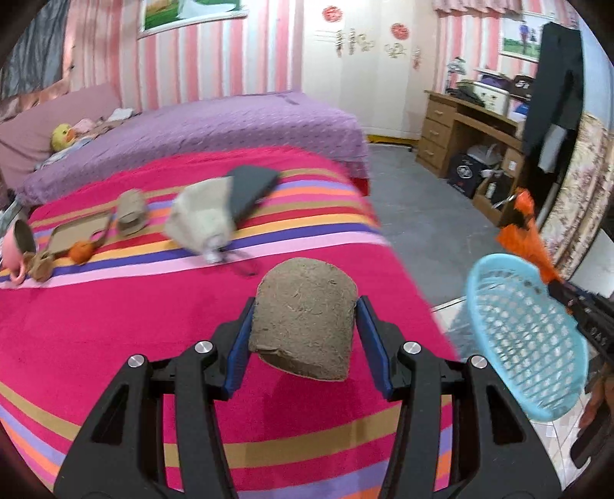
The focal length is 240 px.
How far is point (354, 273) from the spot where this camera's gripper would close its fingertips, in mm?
96

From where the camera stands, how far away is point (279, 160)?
390 mm

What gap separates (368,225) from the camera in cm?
28.2

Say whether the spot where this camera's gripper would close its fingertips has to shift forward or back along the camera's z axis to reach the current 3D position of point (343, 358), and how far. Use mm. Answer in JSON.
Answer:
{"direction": "back", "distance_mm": 36}

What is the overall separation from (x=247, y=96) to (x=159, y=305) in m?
2.205

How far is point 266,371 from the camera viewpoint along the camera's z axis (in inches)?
5.61

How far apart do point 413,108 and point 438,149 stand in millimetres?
853

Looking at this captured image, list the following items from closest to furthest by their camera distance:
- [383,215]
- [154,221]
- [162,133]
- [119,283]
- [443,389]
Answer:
[443,389] → [119,283] → [154,221] → [162,133] → [383,215]

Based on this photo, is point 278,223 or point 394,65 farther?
point 394,65

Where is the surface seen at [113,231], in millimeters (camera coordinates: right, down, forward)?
(-273, -18, 252)

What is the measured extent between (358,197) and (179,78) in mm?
2888

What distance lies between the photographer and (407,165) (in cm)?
192.8

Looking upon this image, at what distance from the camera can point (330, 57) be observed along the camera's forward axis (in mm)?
1731

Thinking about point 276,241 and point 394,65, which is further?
point 394,65

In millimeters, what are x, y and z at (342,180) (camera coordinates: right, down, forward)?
(60, -106, 382)

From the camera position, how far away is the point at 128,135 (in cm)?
92.3

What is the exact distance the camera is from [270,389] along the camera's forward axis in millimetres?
133

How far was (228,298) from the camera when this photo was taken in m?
0.188

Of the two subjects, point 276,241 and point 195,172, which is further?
point 195,172

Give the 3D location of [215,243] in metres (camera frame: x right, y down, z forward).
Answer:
(-0.087, -0.001, 0.216)

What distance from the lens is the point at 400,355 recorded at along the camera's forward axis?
7.1 cm

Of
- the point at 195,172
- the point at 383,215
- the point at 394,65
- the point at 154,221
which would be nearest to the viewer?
the point at 154,221

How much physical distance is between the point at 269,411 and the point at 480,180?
6.478 feet

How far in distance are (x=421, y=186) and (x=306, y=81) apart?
1.415 meters

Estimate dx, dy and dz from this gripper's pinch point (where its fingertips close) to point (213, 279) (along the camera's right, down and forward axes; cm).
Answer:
(-8.5, -0.3, 7.3)

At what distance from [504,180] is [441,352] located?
1653mm

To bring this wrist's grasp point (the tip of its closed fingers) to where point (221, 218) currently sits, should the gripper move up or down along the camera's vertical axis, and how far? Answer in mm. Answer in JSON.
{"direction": "up", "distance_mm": 60}
